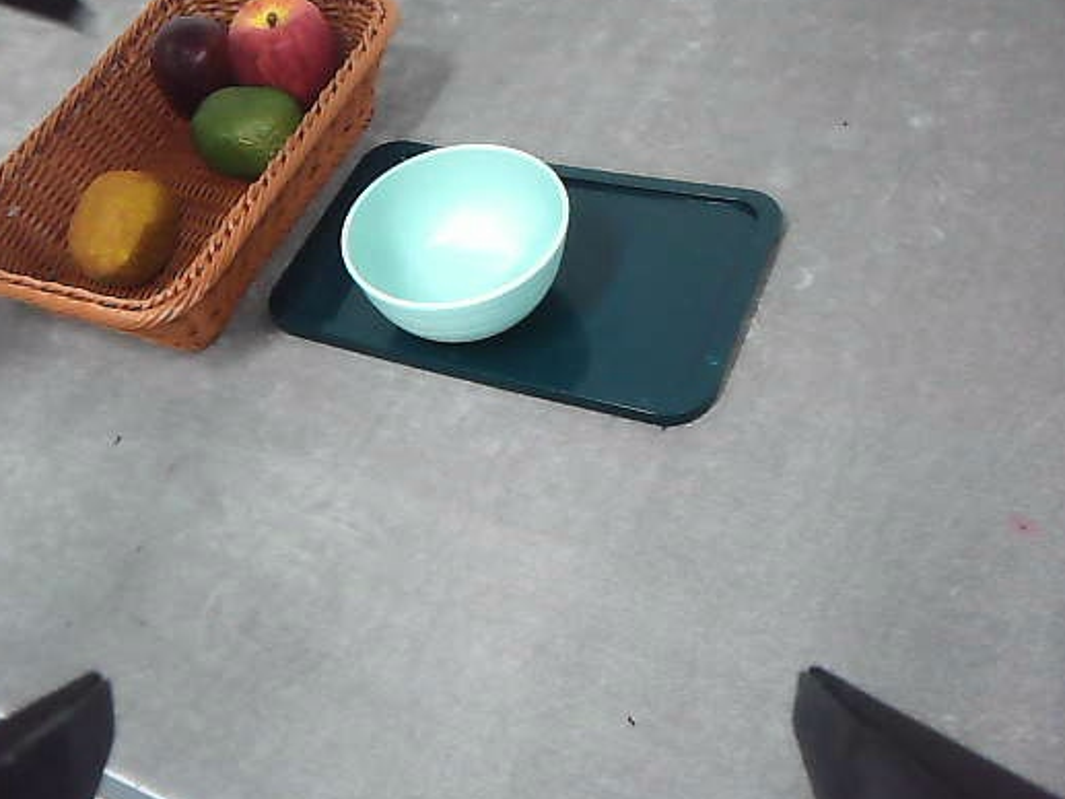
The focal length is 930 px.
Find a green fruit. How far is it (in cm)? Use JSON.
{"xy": [248, 126], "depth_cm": 56.5}
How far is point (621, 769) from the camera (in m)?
0.378
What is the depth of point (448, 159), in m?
0.514
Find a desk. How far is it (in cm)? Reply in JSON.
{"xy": [499, 606], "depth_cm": 42.7}
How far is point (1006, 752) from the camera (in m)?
0.354
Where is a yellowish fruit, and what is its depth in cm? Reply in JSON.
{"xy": [122, 227], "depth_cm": 54.4}
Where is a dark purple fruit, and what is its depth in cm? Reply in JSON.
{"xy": [192, 56], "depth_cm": 60.2}
